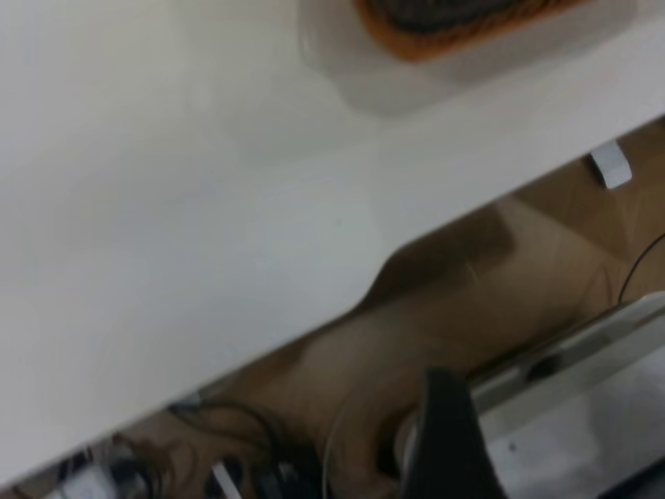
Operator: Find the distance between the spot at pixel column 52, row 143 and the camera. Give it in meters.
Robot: 0.455 meters.
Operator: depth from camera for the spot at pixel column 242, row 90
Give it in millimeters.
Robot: 472 millimeters.
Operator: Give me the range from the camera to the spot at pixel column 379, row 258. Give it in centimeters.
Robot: 45.9 centimeters.
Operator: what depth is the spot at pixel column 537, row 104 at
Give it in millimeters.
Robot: 470 millimeters.
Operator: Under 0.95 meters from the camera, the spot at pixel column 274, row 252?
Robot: Yes.
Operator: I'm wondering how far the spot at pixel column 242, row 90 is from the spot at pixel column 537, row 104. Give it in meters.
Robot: 0.217 meters.
